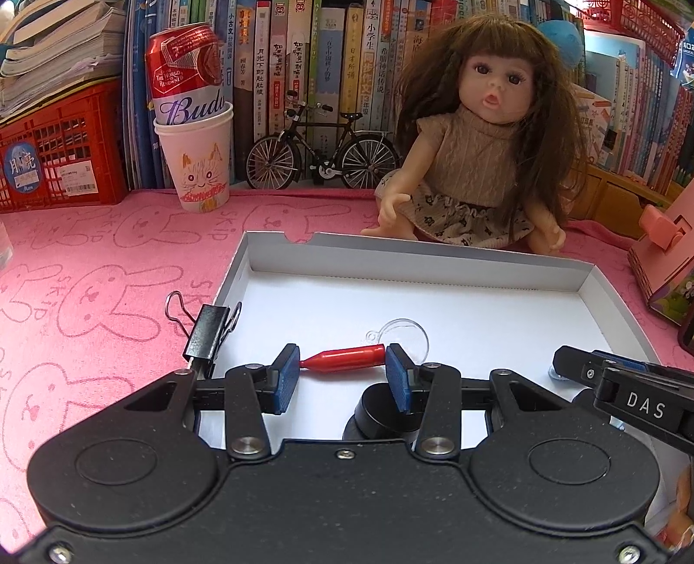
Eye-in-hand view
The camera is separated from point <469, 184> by 27.7 cm.
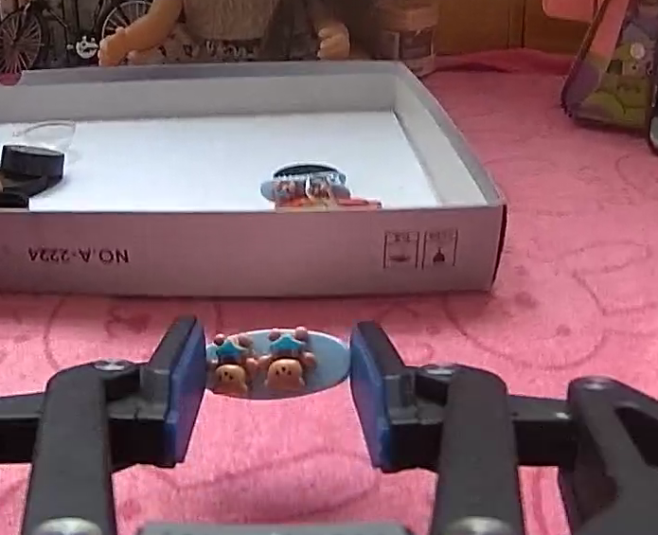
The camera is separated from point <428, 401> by 10.3 cm.
